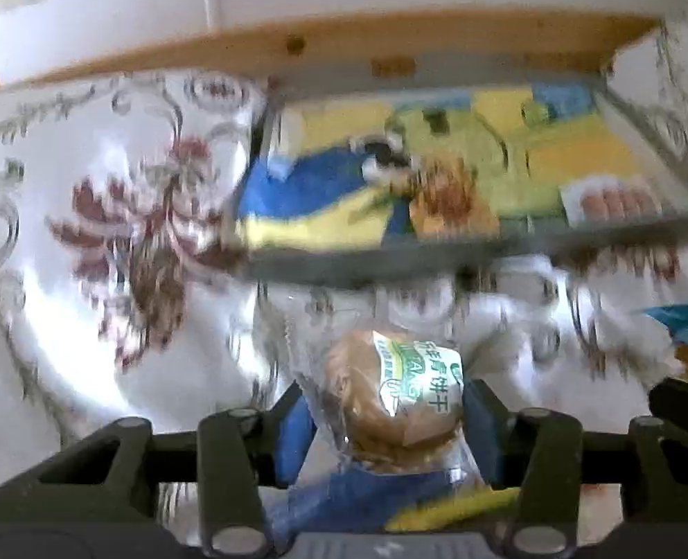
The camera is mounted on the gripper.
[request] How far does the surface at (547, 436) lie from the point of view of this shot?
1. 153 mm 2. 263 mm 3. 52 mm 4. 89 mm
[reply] 4. 89 mm
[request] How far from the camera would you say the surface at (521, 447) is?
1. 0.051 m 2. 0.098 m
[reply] 2. 0.098 m
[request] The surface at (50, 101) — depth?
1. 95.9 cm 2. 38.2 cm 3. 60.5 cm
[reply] 2. 38.2 cm
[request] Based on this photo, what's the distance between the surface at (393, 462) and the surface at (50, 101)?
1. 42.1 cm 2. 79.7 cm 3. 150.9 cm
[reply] 1. 42.1 cm
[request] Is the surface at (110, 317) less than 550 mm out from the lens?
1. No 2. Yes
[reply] 2. Yes
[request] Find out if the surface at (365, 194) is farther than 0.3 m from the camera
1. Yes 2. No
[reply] 1. Yes
